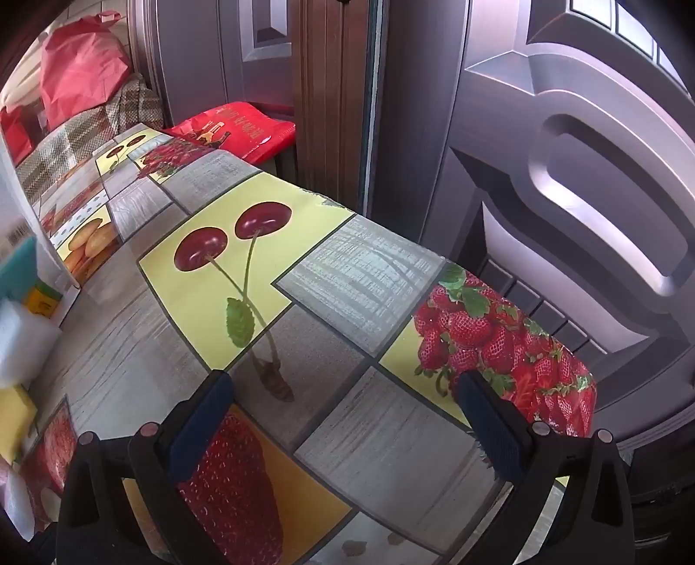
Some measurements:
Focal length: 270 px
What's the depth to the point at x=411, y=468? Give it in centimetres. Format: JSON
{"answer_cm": 9.0}
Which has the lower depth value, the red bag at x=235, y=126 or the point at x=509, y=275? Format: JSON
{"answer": "point at x=509, y=275"}
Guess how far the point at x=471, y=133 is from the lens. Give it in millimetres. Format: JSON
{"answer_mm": 274}
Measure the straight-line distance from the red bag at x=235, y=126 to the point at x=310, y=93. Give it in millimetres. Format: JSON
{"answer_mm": 362}
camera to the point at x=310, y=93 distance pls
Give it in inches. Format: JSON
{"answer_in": 10.0}
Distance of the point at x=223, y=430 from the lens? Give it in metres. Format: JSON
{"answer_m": 0.097}
